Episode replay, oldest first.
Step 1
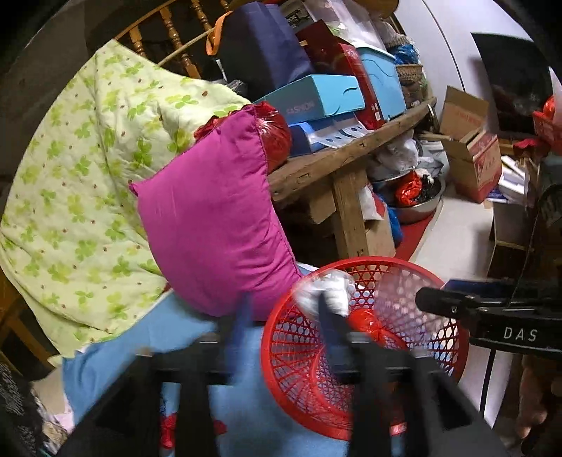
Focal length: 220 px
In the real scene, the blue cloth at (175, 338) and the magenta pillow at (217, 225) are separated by 0.379 m, point to point.
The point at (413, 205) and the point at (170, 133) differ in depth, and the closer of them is the point at (170, 133).
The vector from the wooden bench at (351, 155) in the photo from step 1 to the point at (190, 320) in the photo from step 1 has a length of 0.592 m.
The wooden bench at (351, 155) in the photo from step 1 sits 0.467 m from the camera.
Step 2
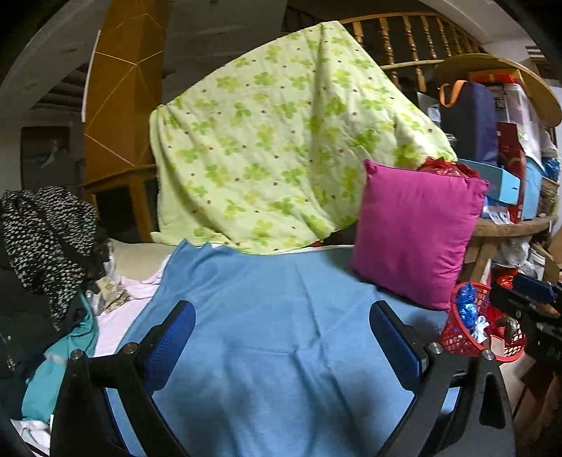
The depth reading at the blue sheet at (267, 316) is 0.539 m.
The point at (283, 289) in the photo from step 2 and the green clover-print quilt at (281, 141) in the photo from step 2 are 0.769 m apart.
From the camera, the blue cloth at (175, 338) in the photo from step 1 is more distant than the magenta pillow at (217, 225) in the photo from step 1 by 0.179 m.
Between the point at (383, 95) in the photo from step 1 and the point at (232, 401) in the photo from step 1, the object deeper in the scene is the point at (383, 95) in the photo from step 1.
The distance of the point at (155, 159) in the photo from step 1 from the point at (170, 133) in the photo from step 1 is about 0.096 m.
